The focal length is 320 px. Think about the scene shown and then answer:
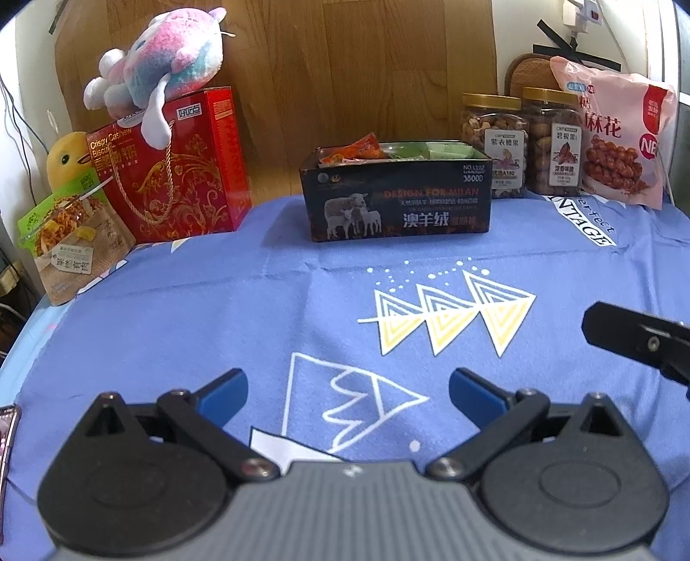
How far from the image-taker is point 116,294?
1.021 ft

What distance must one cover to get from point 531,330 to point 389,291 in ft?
0.398

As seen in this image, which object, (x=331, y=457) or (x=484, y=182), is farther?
(x=484, y=182)

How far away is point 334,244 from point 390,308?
115mm

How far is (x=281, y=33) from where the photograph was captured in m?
0.341

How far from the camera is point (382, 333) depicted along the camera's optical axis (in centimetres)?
23.3

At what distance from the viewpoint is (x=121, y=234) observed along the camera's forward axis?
0.374 meters

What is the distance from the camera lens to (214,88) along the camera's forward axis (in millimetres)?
316

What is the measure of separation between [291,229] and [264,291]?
0.393 ft

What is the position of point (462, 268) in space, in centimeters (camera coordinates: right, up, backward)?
(10.1, 2.5, -27.9)

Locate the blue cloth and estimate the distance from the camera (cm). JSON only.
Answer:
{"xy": [181, 311], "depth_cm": 27.4}

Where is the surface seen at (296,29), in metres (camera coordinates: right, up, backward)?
(-0.079, 0.385, -0.339)

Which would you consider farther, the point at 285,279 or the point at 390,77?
the point at 390,77

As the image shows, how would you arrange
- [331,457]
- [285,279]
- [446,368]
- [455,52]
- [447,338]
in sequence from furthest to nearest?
[455,52], [285,279], [447,338], [446,368], [331,457]

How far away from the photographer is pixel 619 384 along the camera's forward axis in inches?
6.41

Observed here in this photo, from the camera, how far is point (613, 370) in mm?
172

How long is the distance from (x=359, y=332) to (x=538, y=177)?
0.383 m

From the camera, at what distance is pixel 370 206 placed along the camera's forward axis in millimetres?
324
